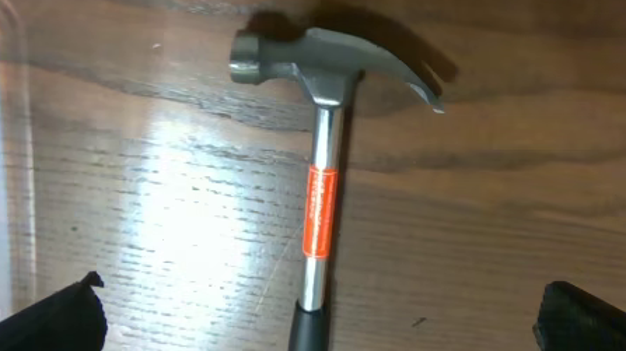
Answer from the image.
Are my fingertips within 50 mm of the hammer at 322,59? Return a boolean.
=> false
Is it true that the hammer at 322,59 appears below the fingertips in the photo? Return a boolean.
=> false
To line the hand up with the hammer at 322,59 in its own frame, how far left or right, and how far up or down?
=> right: 2 mm; up: 40 mm
